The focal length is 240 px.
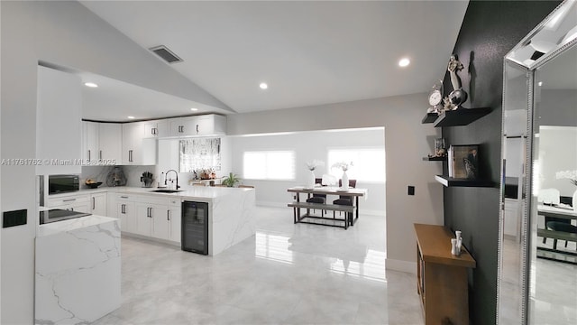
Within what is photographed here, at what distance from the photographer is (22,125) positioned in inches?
70.3

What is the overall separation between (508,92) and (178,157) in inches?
248

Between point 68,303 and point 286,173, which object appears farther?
point 286,173

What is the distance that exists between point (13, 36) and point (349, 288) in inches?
149

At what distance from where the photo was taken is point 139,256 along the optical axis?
363cm

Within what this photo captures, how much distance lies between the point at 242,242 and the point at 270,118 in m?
2.28

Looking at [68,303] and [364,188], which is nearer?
[68,303]

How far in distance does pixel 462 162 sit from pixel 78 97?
10.6 feet

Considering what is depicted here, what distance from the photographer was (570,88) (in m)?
0.75

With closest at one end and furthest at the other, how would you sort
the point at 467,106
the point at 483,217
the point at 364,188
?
1. the point at 483,217
2. the point at 467,106
3. the point at 364,188

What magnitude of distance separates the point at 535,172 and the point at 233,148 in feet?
26.0

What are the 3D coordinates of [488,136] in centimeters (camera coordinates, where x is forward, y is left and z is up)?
(144, -122, 16)

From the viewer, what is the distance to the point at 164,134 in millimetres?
4773

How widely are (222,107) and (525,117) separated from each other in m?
3.85

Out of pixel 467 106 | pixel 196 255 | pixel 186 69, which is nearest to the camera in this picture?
pixel 467 106

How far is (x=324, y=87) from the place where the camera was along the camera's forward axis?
3.22 m

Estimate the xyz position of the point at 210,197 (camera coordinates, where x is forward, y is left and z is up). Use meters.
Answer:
(3.68, 1.22, -0.54)

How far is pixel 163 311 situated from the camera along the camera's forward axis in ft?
7.65

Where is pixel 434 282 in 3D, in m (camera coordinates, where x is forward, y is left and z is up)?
(1.92, -1.19, -0.97)

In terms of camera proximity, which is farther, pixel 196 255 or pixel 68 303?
pixel 196 255

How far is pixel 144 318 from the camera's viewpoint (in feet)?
7.32

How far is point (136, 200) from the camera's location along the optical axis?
4309 mm

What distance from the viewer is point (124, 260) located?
11.5 ft
